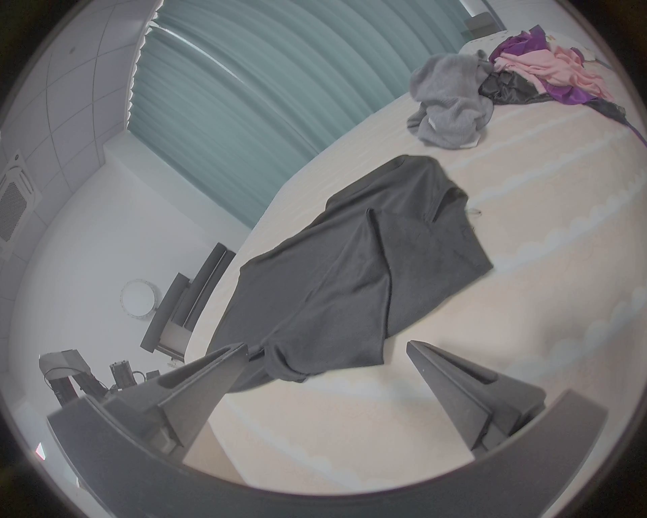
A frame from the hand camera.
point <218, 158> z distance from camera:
165.4 cm
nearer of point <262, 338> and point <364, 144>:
point <262, 338>
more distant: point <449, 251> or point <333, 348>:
point <333, 348>
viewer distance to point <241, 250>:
92.8 cm
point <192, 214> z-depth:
198.6 cm
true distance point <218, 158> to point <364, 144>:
191.5 cm
